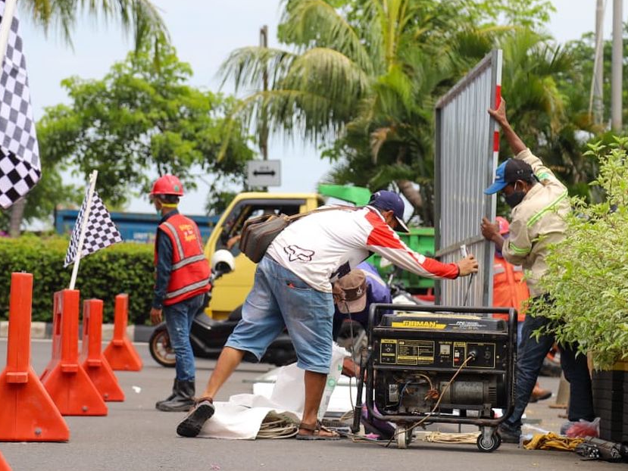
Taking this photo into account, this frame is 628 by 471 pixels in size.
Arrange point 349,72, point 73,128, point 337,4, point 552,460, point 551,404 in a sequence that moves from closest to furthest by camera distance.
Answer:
point 552,460 < point 551,404 < point 349,72 < point 337,4 < point 73,128

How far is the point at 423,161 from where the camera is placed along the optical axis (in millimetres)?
25547

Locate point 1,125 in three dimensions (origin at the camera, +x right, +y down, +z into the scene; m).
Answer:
(-1.37, -0.48, 6.18)

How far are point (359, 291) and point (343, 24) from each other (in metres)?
20.7

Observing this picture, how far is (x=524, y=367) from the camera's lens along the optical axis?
29.9 ft

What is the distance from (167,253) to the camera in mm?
11115

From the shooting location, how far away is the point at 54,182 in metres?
69.5

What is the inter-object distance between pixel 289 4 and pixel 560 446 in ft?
86.7

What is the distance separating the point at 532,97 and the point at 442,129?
11957 millimetres

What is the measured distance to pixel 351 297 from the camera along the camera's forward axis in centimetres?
1056

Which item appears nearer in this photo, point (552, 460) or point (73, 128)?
point (552, 460)

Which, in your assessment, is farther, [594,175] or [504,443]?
[594,175]

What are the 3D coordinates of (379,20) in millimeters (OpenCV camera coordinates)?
(1460, -4776, 31280)

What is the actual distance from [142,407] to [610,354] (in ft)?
15.1

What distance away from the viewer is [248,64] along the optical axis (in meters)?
31.1

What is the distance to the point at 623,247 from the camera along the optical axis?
306 inches

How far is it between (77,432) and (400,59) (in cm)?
2245

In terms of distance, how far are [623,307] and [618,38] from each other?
17.7m

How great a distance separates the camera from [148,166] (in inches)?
1980

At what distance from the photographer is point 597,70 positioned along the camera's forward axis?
1031 inches

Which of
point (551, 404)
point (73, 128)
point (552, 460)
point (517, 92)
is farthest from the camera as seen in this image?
point (73, 128)

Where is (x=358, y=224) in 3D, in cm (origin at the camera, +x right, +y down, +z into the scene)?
(28, -7, 884)

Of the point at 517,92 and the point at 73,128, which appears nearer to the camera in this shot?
the point at 517,92
